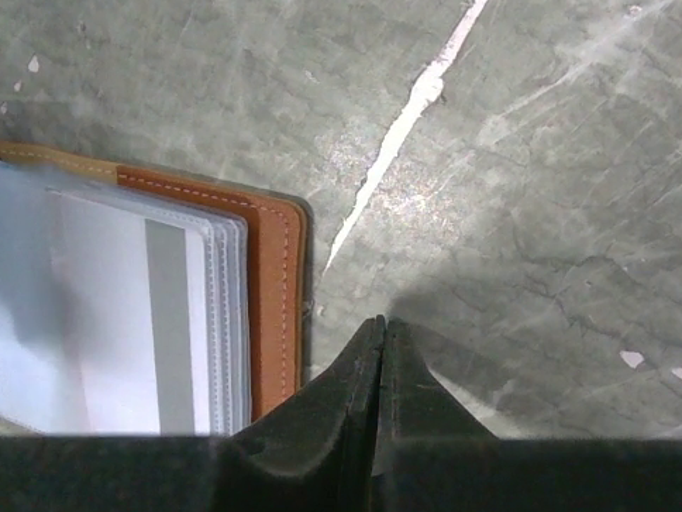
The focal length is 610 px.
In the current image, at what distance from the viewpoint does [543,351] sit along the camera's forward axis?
13.5cm

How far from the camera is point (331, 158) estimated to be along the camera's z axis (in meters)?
0.144

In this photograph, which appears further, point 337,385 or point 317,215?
point 317,215

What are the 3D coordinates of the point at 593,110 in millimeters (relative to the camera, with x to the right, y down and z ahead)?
(49, -28, 113)

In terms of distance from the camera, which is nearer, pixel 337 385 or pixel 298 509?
pixel 298 509

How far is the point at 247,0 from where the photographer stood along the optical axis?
0.460ft

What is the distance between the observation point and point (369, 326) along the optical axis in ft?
0.455

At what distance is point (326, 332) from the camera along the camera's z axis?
0.163 meters

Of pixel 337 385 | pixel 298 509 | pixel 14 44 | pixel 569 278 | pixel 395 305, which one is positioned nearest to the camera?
pixel 298 509

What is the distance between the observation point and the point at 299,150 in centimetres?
14.8

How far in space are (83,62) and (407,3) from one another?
0.094 m

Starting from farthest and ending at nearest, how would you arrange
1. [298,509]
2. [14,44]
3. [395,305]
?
[14,44] → [395,305] → [298,509]

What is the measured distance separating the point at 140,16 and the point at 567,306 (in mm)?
124

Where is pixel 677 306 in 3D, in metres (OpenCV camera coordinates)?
(0.068, 0.010, 0.118)

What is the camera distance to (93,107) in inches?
6.85

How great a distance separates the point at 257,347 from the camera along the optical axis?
0.564 ft

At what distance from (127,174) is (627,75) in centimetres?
13.0

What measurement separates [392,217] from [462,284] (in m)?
0.022

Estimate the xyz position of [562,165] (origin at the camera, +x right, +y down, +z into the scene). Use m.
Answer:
(0.045, -0.018, 0.119)

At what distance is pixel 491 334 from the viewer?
140 mm

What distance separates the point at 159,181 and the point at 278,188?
0.036 meters

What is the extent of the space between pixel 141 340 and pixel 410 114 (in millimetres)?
106

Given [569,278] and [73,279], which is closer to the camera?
[569,278]
